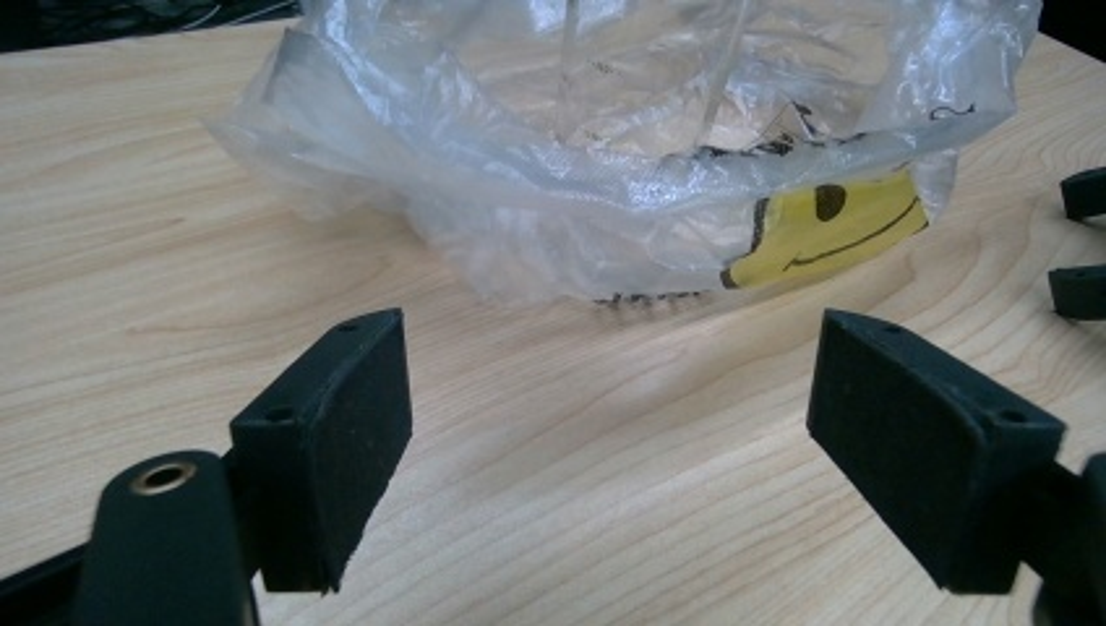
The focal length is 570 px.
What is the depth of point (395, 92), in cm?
16.1
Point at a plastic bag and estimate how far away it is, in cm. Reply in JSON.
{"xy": [658, 97], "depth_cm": 33.1}
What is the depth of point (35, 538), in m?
0.162
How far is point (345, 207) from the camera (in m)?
0.220
